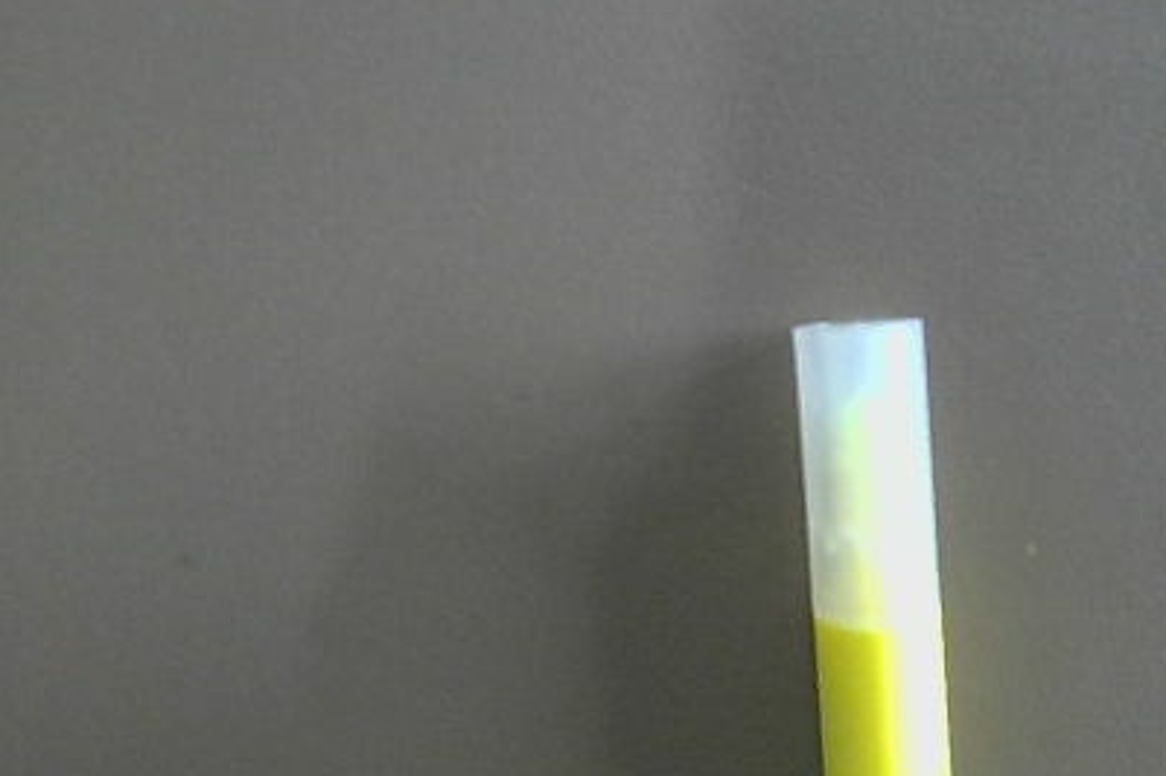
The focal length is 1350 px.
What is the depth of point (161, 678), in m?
0.171
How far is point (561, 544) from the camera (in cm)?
17.0
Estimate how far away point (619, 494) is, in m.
0.170
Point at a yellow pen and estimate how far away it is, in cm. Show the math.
Location: (855, 369)
Endpoints: (820, 697), (942, 688)
Span in the image = √((942 - 820)² + (697 - 688)²) = 122 px
Real span ≈ 1.5 cm
Depth = focal length · real span / span in the image = 1350 · 1.5 / 122 = 16.6 cm
